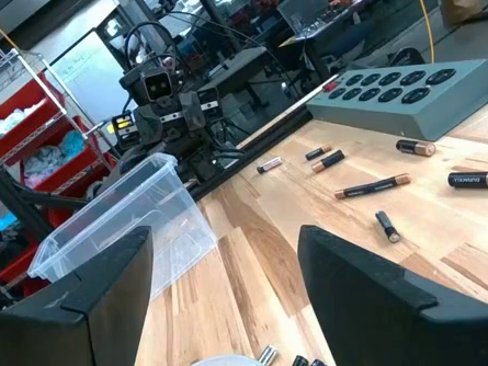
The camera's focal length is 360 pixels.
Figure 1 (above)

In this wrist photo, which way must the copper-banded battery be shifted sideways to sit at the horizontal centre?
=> left
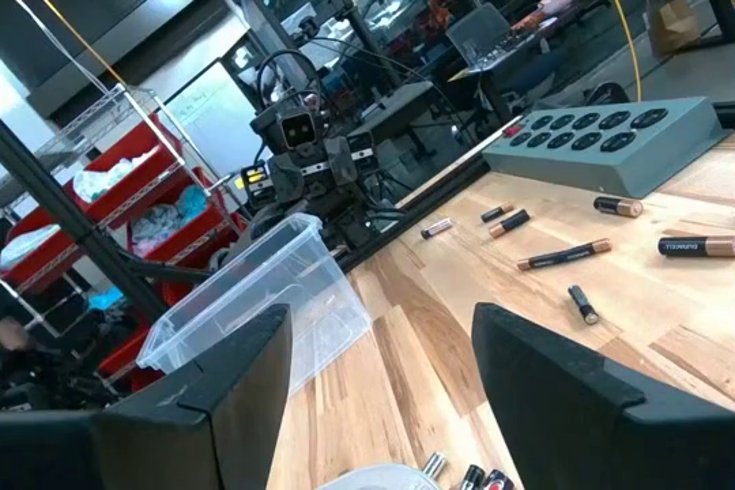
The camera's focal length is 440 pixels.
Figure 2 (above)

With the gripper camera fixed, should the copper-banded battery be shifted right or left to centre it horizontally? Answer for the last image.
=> left
